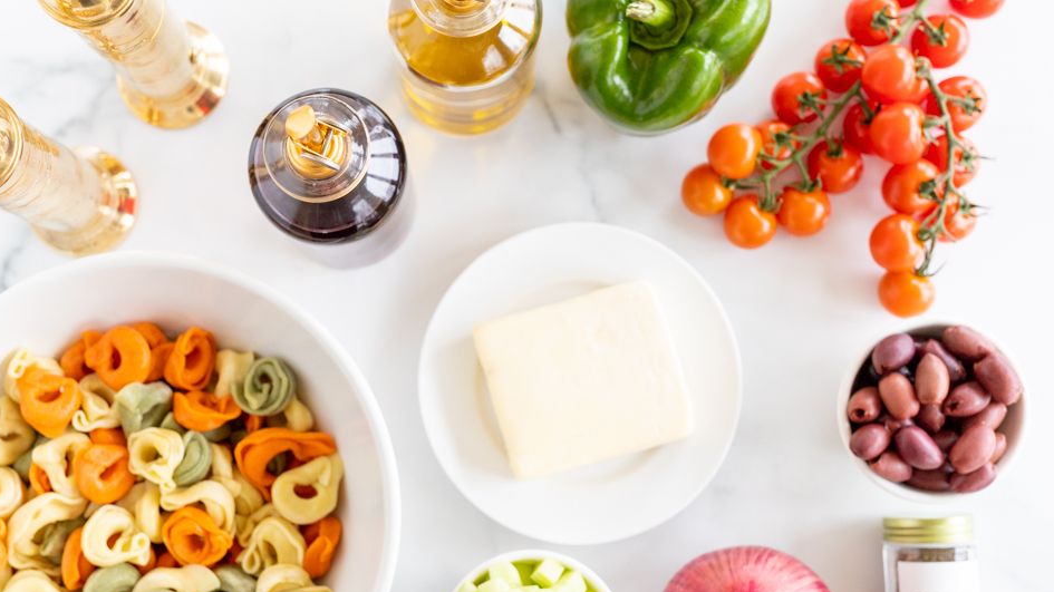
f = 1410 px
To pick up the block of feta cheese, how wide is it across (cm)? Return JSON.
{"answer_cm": 9.2}
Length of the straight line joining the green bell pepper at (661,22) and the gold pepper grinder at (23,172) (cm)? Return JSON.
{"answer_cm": 30.1}
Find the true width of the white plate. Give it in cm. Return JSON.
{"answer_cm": 15.7}
